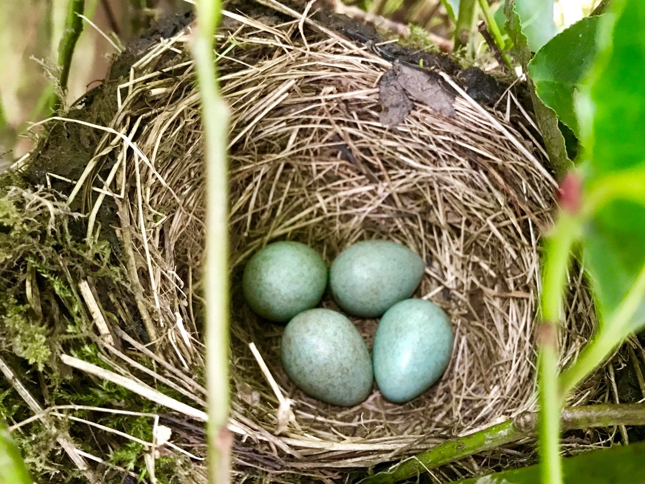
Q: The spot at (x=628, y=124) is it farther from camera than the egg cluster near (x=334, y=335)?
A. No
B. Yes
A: A
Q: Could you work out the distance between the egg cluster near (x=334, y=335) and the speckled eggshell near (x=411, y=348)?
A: 20 millimeters
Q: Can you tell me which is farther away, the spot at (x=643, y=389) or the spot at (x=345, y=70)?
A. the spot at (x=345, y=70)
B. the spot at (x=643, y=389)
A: A
